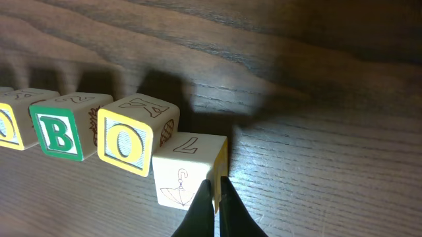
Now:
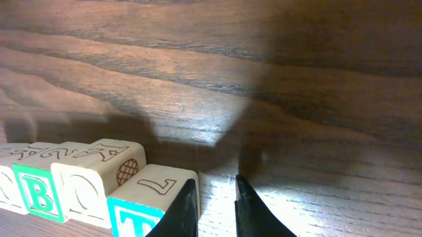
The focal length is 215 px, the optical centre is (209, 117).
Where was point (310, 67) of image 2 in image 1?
[270, 35]
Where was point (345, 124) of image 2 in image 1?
[292, 85]
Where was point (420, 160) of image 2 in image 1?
[341, 116]
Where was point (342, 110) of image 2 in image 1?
[291, 73]
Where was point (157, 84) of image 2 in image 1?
[143, 39]
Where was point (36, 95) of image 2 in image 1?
[21, 39]
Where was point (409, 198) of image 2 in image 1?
[330, 145]
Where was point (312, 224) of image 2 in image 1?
[261, 166]
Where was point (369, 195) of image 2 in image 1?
[304, 143]
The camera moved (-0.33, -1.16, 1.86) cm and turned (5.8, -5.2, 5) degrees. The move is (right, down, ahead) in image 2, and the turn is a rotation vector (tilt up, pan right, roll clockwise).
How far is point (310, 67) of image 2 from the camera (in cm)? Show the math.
Same point in image 1: (270, 35)
Lens distortion: small
Without the rotation = (270, 35) rotated by (-5.8, 5.2, -5) degrees = (283, 51)
Shift in x = 283 − 310 = -27 px
Pixels from centre = 283 − 209 = 74 px
Depth = (focal length × move right − pixels from centre × move ahead) / shift = (215 × (-0.33) − 74 × 1.86) / (-27) = (-70.95 − 137.64) / (-27) = -208.59 / (-27) = 7.7 cm
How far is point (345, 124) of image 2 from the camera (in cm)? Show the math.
Same point in image 1: (292, 85)
Lens distortion: small
Without the rotation = (292, 85) rotated by (-5.8, 5.2, -5) degrees = (312, 98)
Shift in x = 312 − 345 = -33 px
Pixels from centre = 312 − 209 = 103 px
Depth = (focal length × move right − pixels from centre × move ahead) / shift = (215 × (-0.33) − 103 × 1.86) / (-33) = (-70.95 − 191.58) / (-33) = -262.53 / (-33) = 8.0 cm
